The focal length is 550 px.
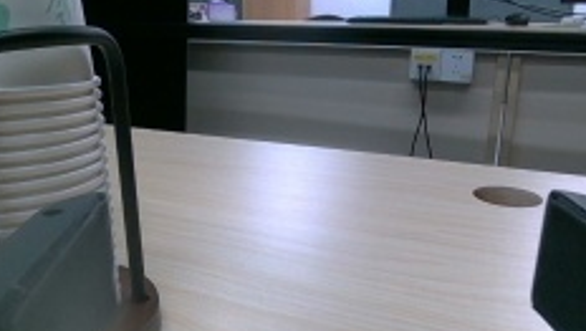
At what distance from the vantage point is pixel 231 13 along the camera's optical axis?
203.5 centimetres

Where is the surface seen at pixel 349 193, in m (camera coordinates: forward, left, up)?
(0.422, -0.043, -0.022)

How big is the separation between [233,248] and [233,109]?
1.503 metres

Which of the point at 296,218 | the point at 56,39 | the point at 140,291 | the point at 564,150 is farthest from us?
the point at 564,150

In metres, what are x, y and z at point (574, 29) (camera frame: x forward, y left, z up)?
(1.409, -0.708, 0.342)

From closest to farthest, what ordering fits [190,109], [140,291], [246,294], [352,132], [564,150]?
1. [140,291]
2. [246,294]
3. [564,150]
4. [352,132]
5. [190,109]

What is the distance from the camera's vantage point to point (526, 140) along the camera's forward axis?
4.908ft

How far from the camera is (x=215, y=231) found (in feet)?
1.135

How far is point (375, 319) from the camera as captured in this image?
0.249m

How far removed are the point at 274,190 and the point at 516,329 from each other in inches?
8.72

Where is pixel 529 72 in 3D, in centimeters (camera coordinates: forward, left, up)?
(145.7, -61.5, 24.3)

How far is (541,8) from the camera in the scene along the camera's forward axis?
1763 millimetres

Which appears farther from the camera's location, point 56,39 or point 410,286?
point 410,286

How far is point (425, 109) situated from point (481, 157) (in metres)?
0.204

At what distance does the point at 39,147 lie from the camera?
18.7 centimetres

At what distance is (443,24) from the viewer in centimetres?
153.2

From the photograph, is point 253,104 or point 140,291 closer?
point 140,291

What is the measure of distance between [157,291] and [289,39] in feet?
4.530

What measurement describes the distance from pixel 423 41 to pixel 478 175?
3.586 ft

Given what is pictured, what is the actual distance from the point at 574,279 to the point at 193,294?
0.684 feet

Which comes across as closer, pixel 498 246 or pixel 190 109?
pixel 498 246

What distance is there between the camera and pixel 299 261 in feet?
1.002

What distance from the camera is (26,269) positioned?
70 millimetres
